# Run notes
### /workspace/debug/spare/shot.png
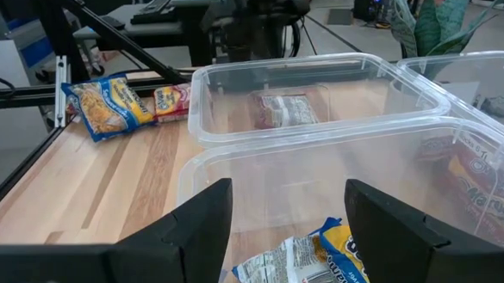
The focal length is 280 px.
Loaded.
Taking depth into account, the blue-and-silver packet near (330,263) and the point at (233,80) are 27.5 cm apart.
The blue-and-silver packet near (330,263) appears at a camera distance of 22.6 cm.
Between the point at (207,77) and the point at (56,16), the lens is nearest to the point at (207,77).
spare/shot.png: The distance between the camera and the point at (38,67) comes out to 289.1 cm.
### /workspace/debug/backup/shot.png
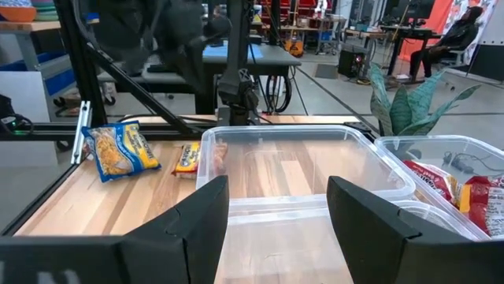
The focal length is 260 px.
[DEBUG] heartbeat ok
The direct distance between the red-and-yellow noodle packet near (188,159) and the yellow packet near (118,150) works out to 14.6 cm.
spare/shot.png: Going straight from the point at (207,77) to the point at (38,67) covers 333.9 cm.
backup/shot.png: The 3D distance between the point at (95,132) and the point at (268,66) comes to 71.8 cm.
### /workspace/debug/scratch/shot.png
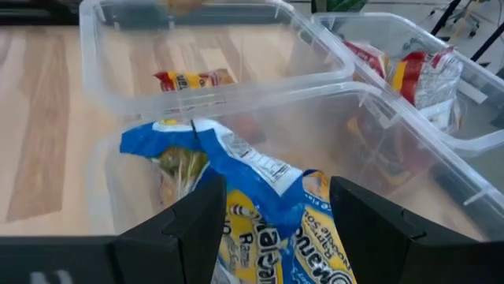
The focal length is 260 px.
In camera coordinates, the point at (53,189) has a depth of 28.5 cm.
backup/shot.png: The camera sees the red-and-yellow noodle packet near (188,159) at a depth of 59.7 cm.
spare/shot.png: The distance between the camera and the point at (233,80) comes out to 40.3 cm.
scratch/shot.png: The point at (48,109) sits 36.0 cm from the camera.
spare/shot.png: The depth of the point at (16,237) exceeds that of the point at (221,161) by 12.9 cm.
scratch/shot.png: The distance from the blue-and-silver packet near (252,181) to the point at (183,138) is 4.6 cm.
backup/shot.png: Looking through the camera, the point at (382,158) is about 35.4 cm away.
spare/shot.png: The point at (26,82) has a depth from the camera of 248.3 cm.
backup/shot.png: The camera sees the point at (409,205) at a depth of 27.1 cm.
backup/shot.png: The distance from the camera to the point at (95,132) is 55.8 cm.
